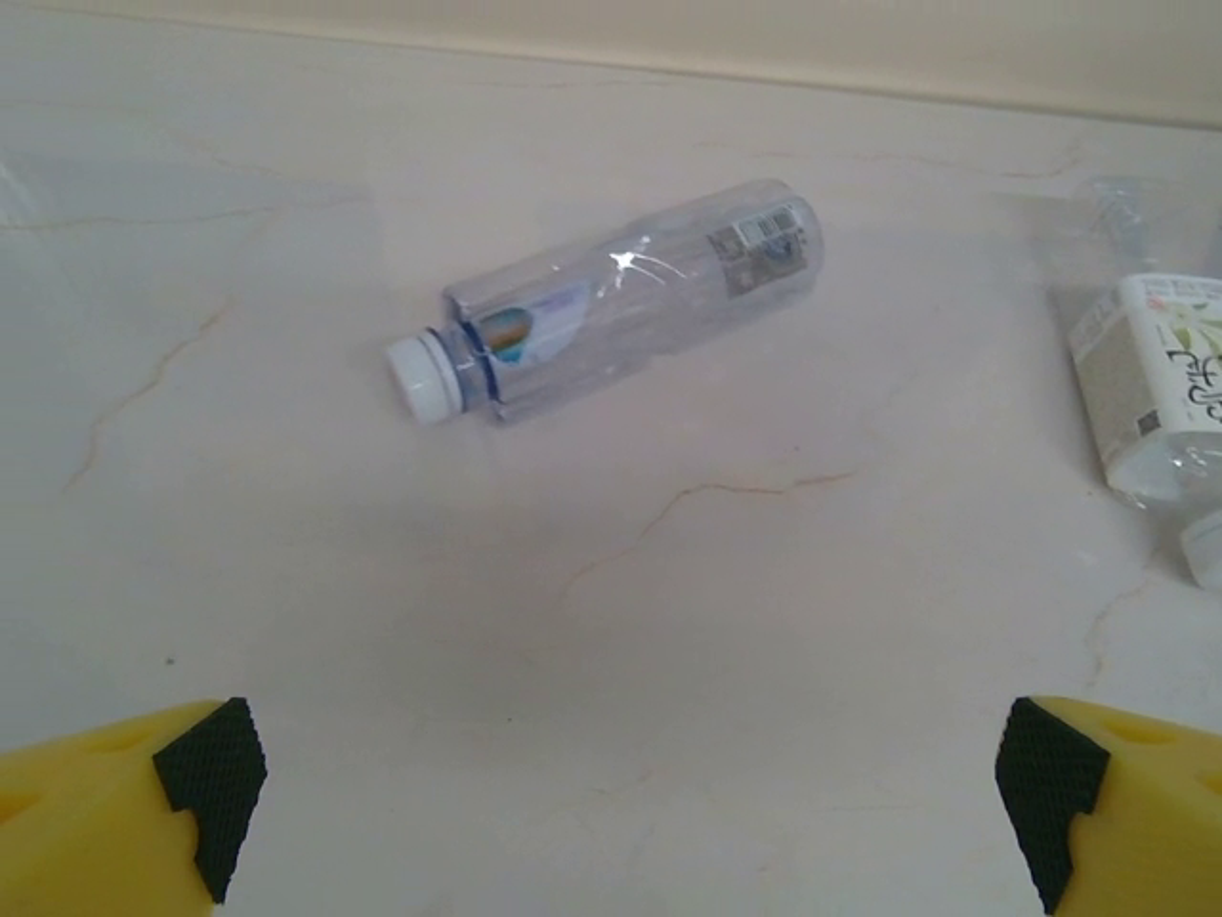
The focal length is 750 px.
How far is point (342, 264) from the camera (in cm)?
33.8
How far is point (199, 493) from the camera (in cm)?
26.8
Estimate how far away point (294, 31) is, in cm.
45.3
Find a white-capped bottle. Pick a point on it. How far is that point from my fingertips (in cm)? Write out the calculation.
Where the fingertips would meet: pixel (624, 736), depth ~ 9.4 cm
White-capped bottle: pixel (537, 333), depth ~ 27.1 cm
Forward = object depth - fingertip depth = 27.1 - 9.4 = 17.7 cm
Right of the fingertips ~ -2.8 cm
Down from the fingertips ~ -7.9 cm
Distance = sqrt(forward**2 + right**2 + down**2) = sqrt(17.7**2 + (-2.8)**2 + (-7.9)**2) = 19.6 cm
